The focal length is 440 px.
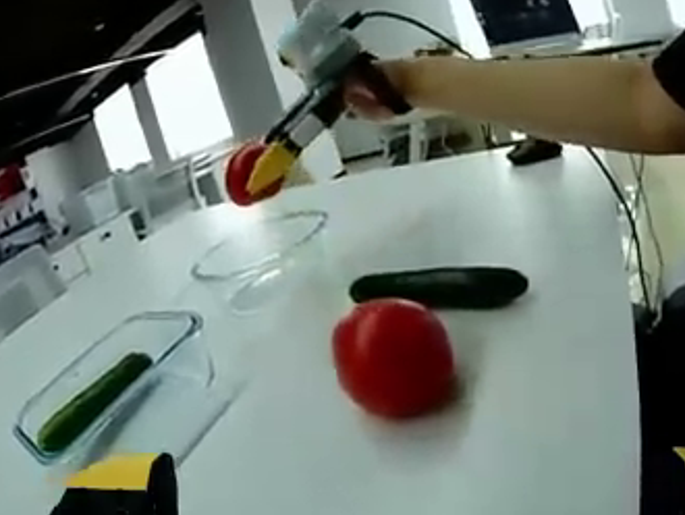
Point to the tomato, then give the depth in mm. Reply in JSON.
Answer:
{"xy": [241, 171], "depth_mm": 435}

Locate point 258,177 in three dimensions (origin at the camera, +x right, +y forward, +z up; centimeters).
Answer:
(-8.3, 41.6, 7.6)

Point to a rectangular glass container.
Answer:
(165,351)

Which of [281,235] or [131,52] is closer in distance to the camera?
[281,235]

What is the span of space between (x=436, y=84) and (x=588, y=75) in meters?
0.16

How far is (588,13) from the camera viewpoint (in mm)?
3383

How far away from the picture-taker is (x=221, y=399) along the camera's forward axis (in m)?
0.34

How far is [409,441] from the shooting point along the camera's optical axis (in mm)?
237

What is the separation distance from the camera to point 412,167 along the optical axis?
88.4 centimetres

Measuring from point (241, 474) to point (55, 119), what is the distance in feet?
24.85

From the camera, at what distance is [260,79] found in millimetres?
4029

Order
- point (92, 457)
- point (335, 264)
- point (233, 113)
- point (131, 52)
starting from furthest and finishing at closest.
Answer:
point (131, 52) > point (233, 113) > point (335, 264) > point (92, 457)

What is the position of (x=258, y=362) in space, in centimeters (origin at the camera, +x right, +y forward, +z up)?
(-7.7, 38.1, -9.3)

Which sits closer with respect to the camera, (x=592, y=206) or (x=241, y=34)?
(x=592, y=206)

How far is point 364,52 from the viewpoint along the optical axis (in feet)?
1.37

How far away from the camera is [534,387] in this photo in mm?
236

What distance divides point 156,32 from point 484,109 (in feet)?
18.93

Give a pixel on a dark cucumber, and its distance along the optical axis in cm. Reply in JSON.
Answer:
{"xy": [439, 287], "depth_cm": 34.5}

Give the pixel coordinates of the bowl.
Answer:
(262, 254)

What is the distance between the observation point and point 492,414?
0.23 meters

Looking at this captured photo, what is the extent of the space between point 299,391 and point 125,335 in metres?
0.21
